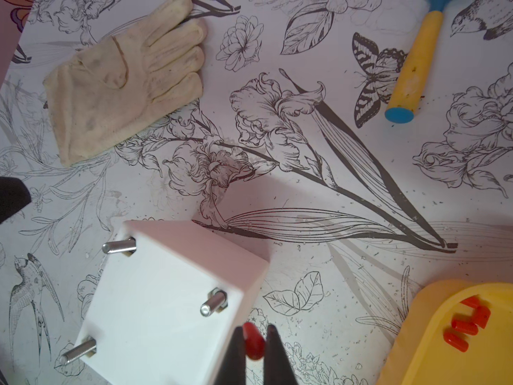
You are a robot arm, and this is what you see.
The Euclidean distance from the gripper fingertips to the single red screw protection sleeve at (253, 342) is 1.1 centimetres.
